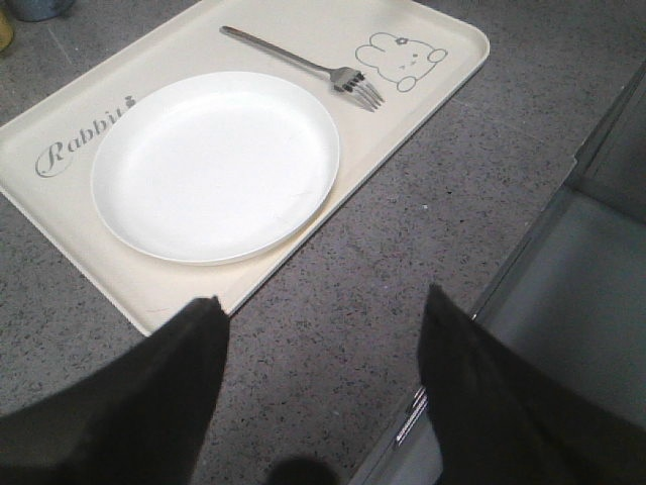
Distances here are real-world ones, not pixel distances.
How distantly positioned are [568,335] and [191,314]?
1.085 metres

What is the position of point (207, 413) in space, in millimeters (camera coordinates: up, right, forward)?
(-41, -25, 106)

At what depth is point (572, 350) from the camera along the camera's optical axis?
100.8cm

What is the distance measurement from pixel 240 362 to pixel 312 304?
0.057 meters

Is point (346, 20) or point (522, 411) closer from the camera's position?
point (522, 411)

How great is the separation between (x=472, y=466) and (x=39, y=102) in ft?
1.488

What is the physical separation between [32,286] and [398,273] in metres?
0.249

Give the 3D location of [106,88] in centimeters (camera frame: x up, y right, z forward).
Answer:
(11.8, -19.5, 44.7)

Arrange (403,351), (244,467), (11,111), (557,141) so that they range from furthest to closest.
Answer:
(11,111), (557,141), (403,351), (244,467)

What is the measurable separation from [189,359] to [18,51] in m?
0.521

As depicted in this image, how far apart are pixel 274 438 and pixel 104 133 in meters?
0.283

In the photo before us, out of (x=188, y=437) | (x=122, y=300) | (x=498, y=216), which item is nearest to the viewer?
(x=188, y=437)

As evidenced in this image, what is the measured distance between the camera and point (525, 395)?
0.078m

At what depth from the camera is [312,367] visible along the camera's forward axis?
11.72 inches

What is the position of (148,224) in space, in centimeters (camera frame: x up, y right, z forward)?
(-0.3, -12.6, 35.8)

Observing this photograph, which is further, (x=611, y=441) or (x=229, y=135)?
(x=229, y=135)

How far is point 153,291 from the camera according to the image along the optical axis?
331 millimetres

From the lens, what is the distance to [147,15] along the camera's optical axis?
51.1 cm

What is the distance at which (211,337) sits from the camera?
10.7 cm

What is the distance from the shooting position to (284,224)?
1.145 ft

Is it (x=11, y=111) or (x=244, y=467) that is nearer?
(x=244, y=467)

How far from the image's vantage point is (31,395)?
0.300m

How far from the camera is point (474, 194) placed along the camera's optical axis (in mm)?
360
